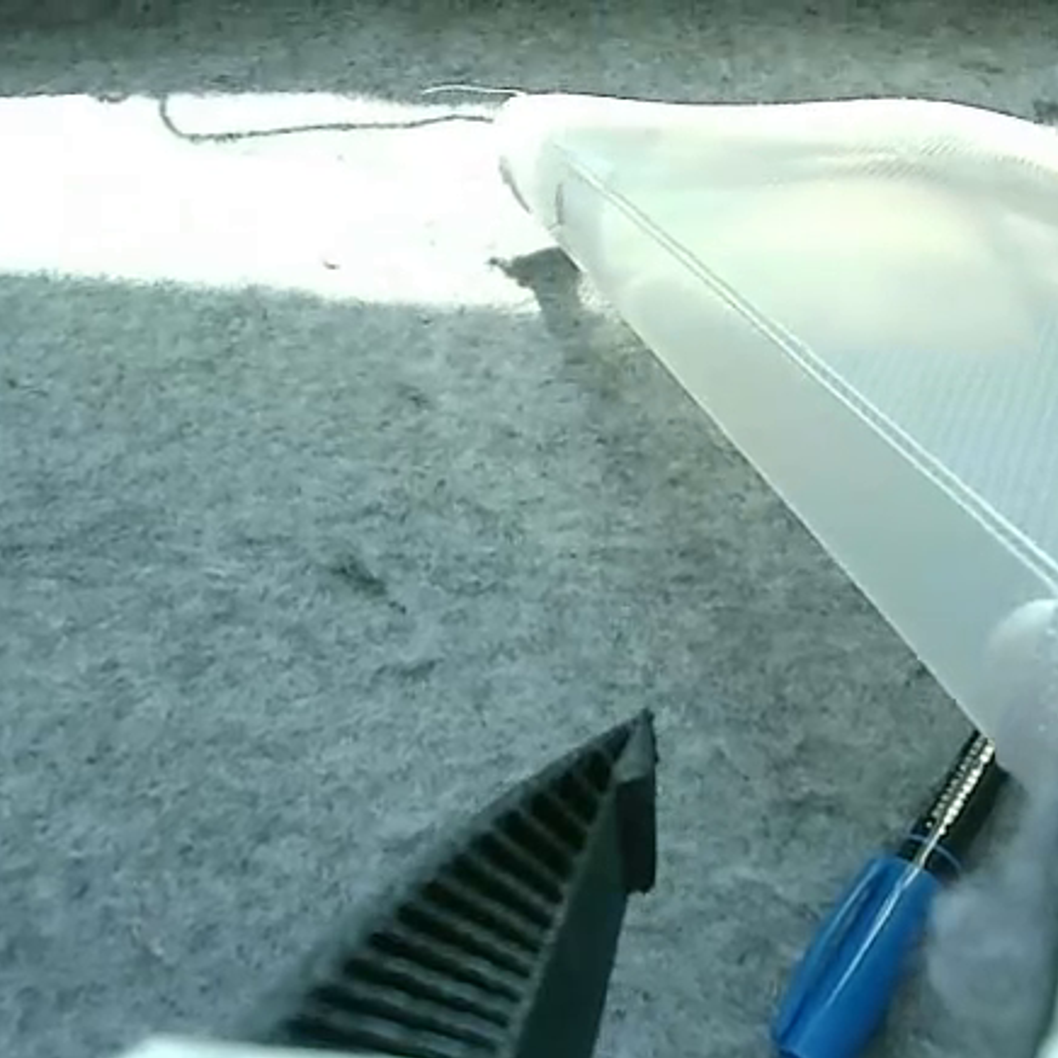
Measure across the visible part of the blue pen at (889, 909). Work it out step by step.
Real span ≈ 1.4 cm
Edges: (851, 890), (922, 927)
Apparent span = √((922 - 851)² + (927 - 890)²) = 80 px
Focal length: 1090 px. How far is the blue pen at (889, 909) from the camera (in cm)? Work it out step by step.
Distance from the camera = focal length · real span / apparent span = 1090 · 1.4 / 80 = 19.1 cm
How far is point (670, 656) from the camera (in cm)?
22.7
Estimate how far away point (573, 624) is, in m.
0.231
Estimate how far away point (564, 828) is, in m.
0.112
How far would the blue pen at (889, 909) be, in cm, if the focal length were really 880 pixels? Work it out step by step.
Distance from the camera = focal length · real span / apparent span = 880 · 1.4 / 80 = 15.4 cm
